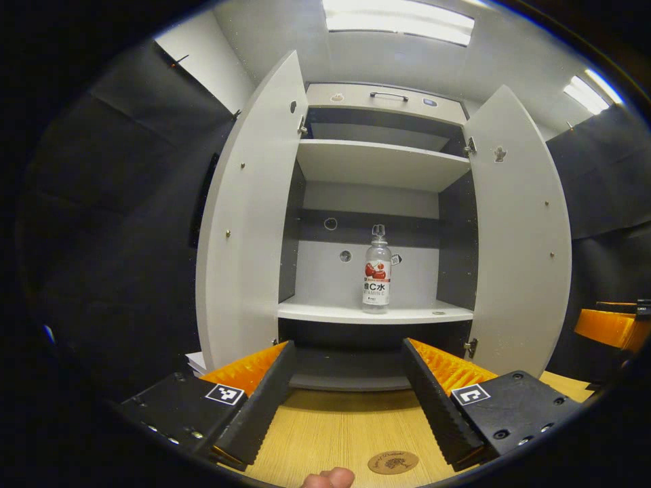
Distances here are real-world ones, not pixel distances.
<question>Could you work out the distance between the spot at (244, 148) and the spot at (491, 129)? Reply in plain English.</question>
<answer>Just about 511 mm.</answer>
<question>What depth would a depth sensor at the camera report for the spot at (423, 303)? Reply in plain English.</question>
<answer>623 mm or so.</answer>
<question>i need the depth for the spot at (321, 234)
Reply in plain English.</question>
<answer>Close to 709 mm.</answer>
